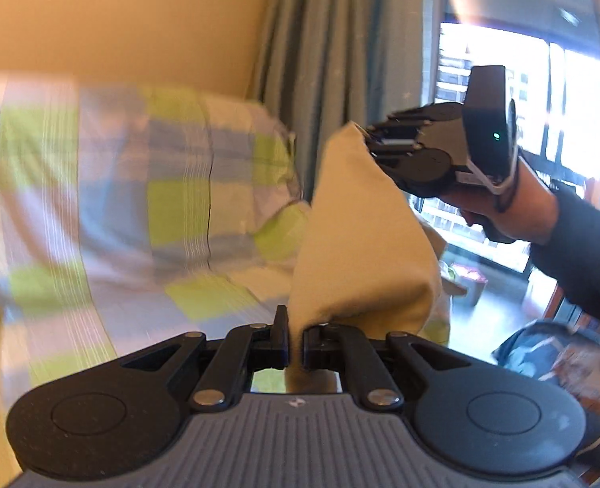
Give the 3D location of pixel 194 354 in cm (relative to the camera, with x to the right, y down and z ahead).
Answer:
(-3.2, 3.3, 8.2)

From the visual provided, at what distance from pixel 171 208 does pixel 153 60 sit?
46.3cm

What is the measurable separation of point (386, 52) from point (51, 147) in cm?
83.6

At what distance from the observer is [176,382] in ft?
0.220

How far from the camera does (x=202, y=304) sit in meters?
0.581

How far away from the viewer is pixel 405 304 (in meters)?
0.121

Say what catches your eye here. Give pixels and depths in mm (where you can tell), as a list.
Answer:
- plain yellow-tan wall (123, 30): 544 mm
- bright window (561, 86)

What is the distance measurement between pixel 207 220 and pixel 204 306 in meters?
0.250

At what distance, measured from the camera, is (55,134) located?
1.248 ft

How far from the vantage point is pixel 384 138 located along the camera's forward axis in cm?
29.1

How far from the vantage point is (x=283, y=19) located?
82.8 cm

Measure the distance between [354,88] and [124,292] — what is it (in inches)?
30.42

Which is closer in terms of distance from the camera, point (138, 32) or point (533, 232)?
point (533, 232)

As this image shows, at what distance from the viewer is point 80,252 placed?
46.4cm

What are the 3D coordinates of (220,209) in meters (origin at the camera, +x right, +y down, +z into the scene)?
(-0.209, -0.091, 0.763)

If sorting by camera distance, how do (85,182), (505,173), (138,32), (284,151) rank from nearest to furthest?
(505,173)
(85,182)
(138,32)
(284,151)

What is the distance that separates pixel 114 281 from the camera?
53.9 centimetres

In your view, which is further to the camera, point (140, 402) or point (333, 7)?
point (333, 7)
